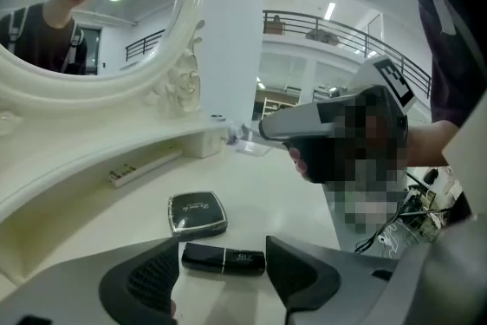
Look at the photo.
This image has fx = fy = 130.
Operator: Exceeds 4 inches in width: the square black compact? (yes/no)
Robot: no
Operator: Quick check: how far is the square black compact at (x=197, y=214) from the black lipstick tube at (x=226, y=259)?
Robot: approximately 2.4 inches
